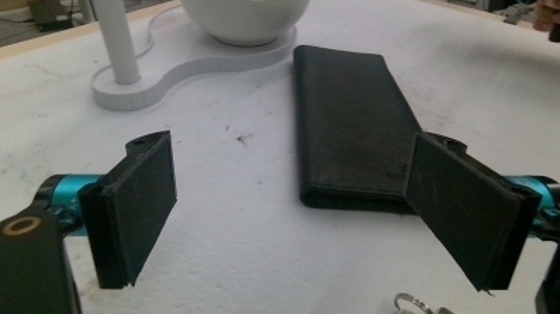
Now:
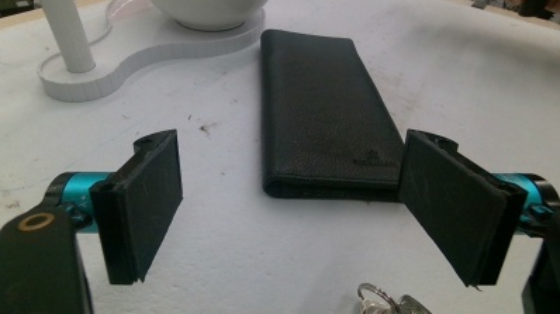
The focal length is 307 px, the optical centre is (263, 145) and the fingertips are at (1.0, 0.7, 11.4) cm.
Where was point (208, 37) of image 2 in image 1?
[243, 52]
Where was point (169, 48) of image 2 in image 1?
[207, 62]
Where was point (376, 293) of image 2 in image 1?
[413, 302]
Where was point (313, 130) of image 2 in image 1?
[346, 143]
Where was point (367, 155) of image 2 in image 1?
[401, 169]
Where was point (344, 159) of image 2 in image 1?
[378, 172]
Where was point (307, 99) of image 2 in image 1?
[340, 113]
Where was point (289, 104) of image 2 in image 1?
[323, 118]
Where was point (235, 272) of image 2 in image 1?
[274, 277]
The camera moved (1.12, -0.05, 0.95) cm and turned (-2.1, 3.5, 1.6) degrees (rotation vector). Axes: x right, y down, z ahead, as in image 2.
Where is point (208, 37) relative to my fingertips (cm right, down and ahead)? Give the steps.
In image 1: (243, 52)
Lens distortion: small
Corrected for the turn = (243, 52) rotated by (2.1, -3.5, -1.6) degrees = (221, 40)
Shift in x = 221 − 208 = 13 px
Pixels from centre = 221 − 263 = -42 px
Depth = (focal length × move right − pixels from centre × move ahead) / shift = (307 × 1.12 − (-42) × 0.95) / 13 = (343.84 − (-39.9)) / 13 = 383.74 / 13 = 29.5 cm
Right of the camera = (x − centre x) × depth / focal length = (208 − 263) × 29.5 / 307 = -5.3 cm
Down from the camera = (y − centre y) × depth / focal length = (37 − 145) × 29.5 / 307 = -10.4 cm
Offset = (right, down, depth) − fingertips = (-5.3, -10.4, 29.5) − (1.0, 0.7, 11.4) = (-6.3, -11.1, 18.1) cm
Would closing now pinch that exact spot? no
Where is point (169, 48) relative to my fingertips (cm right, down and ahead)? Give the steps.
In image 1: (207, 62)
Lens distortion: small
Corrected for the turn = (207, 62) rotated by (2.1, -3.5, -1.6) degrees = (184, 50)
Shift in x = 184 − 169 = 15 px
Pixels from centre = 184 − 263 = -79 px
Depth = (focal length × move right − pixels from centre × move ahead) / shift = (307 × 1.12 − (-79) × 0.95) / 15 = (343.84 − (-75.05)) / 15 = 418.89 / 15 = 27.9 cm
Right of the camera = (x − centre x) × depth / focal length = (169 − 263) × 27.9 / 307 = -8.5 cm
Down from the camera = (y − centre y) × depth / focal length = (48 − 145) × 27.9 / 307 = -8.8 cm
Offset = (right, down, depth) − fingertips = (-8.5, -8.8, 27.9) − (1.0, 0.7, 11.4) = (-9.5, -9.5, 16.5) cm
Would closing now pinch that exact spot? no
